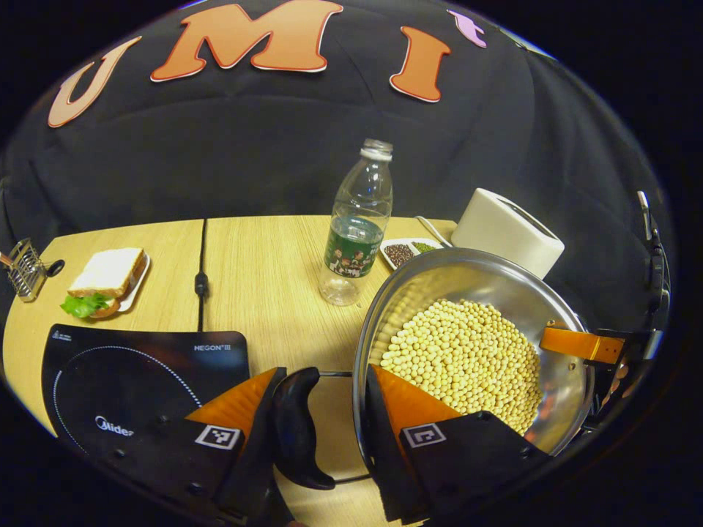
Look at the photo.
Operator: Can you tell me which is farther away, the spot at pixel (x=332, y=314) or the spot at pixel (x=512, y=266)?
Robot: the spot at pixel (x=332, y=314)
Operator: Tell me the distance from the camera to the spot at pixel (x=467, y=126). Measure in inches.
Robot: 19.6 inches
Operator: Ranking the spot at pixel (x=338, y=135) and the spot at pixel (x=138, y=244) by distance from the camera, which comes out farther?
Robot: the spot at pixel (x=338, y=135)
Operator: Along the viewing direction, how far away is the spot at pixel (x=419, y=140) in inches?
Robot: 19.9 inches
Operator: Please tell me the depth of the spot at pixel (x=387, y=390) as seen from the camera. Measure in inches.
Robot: 3.9 inches
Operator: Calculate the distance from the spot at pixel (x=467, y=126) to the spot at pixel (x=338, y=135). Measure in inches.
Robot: 15.4 inches
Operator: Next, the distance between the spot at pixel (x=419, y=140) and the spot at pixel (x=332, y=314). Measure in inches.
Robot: 20.5 inches
